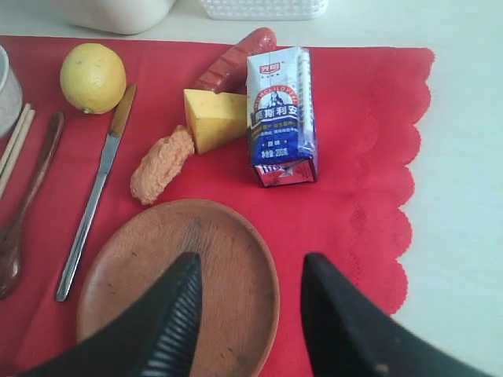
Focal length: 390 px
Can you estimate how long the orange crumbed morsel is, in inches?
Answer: 2.7 inches
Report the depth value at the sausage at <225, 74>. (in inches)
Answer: 13.4 inches
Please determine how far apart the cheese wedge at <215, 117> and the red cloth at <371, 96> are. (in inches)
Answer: 5.1 inches
